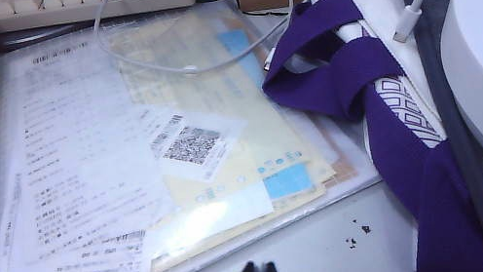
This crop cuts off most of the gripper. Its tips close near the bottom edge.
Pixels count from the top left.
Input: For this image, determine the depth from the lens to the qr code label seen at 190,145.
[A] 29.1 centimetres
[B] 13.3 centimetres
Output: A
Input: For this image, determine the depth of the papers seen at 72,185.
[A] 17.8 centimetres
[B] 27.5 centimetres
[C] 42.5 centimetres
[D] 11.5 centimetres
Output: B
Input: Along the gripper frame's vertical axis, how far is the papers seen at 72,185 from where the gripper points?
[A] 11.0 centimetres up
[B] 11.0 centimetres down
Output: B
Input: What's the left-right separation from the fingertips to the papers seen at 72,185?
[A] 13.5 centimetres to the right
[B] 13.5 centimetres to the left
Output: B
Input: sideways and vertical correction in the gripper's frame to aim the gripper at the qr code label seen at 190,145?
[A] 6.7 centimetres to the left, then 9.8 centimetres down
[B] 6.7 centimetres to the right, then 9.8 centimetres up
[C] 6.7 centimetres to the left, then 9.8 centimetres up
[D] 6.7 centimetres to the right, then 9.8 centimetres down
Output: A
